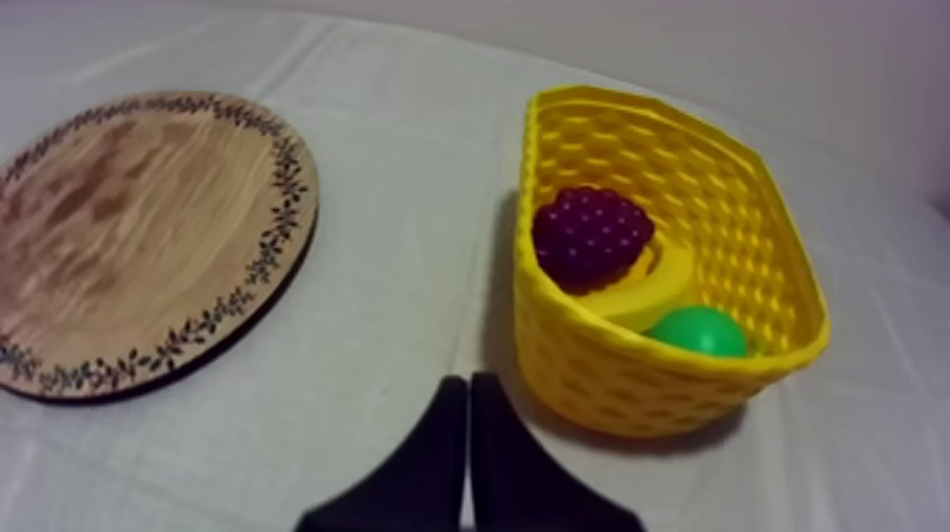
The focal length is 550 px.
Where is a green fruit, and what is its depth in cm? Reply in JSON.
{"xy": [697, 327], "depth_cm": 29.9}
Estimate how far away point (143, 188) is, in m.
0.351
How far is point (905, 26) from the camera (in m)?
0.495
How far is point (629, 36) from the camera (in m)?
0.583
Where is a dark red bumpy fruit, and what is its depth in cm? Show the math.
Location: (591, 231)
Edges: (554, 201), (624, 271)
Size in pixels = sqrt((624 - 554)^2 + (271 - 201)^2) = 99 px
Real size: about 6.8 cm
Distance = focal length * real size / size in pixels = 550 * 6.8 / 99 = 37.8 cm
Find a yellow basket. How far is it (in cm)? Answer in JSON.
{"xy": [631, 386], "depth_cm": 24.4}
